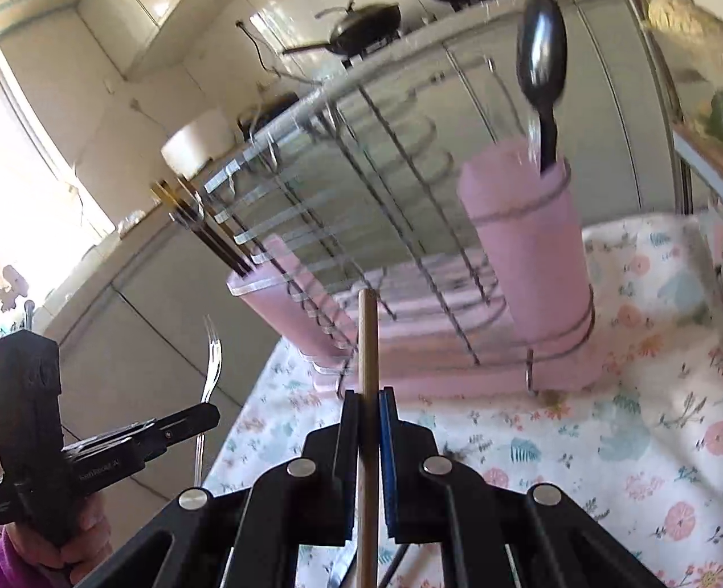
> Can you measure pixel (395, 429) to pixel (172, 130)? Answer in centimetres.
~194.3 cm
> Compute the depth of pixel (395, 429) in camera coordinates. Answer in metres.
~0.097 m
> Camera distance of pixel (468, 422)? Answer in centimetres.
~25.6 cm
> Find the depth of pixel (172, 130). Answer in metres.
~1.502 m
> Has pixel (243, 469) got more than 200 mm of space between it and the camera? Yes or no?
Yes
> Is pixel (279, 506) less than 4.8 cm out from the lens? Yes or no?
No
